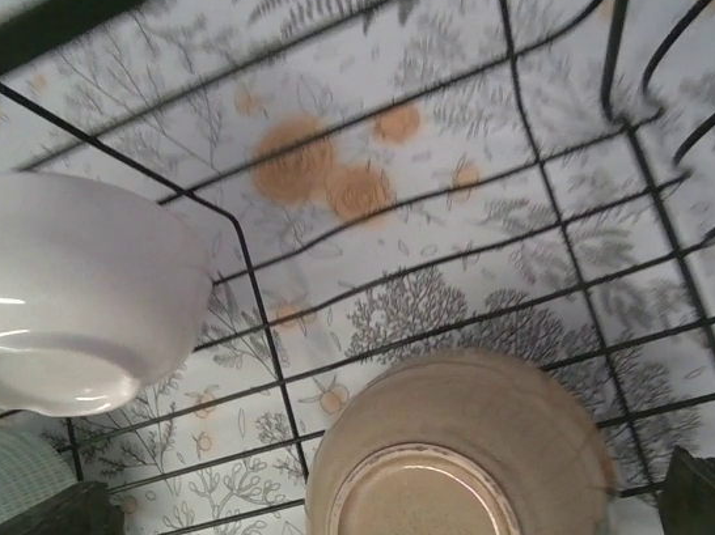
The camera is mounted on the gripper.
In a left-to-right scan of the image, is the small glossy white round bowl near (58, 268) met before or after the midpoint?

before

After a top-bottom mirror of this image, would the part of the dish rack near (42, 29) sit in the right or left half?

left

